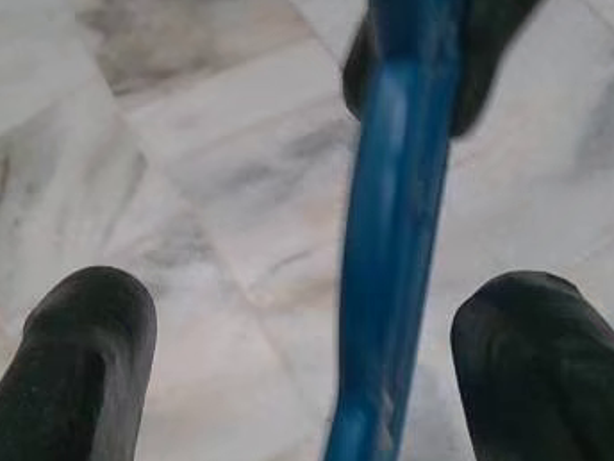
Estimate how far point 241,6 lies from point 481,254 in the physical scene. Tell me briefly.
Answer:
They're about 0.527 metres apart.
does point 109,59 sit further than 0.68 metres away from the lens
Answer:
yes
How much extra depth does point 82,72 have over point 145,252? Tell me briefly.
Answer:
My estimate is 0.167 metres.
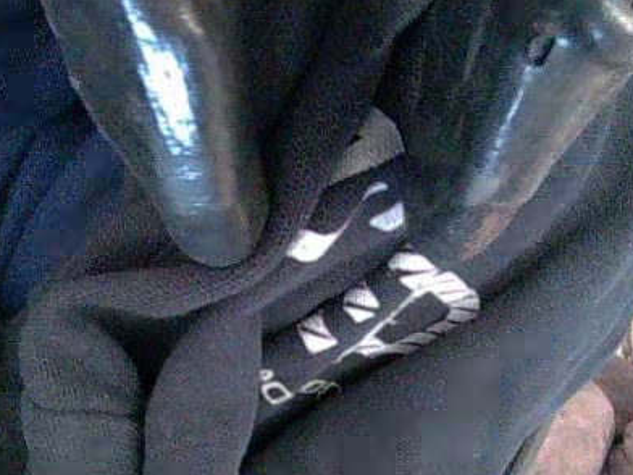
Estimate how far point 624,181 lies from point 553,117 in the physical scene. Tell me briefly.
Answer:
They're about 0.070 metres apart.
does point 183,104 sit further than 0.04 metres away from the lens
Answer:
yes
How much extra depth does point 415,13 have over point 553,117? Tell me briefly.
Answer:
My estimate is 0.023 metres.
